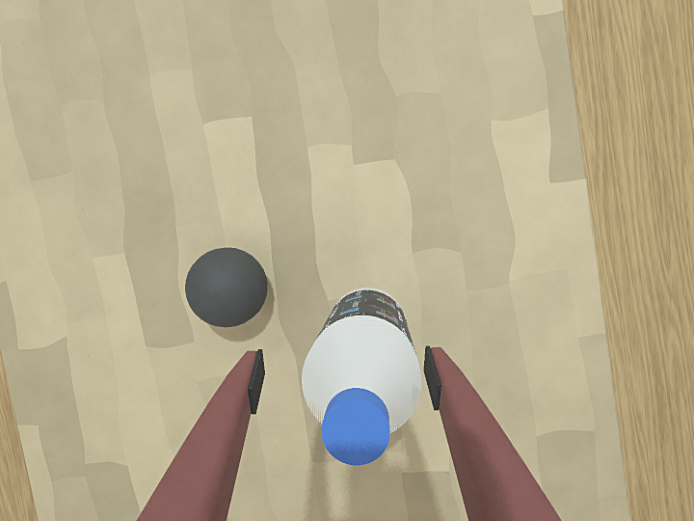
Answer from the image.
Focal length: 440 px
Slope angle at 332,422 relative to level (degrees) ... 0°
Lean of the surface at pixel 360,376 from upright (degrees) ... 28°
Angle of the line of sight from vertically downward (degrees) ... 6°
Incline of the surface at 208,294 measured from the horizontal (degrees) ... 7°
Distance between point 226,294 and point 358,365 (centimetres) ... 15 centimeters
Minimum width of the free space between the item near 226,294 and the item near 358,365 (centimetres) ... 6 centimeters
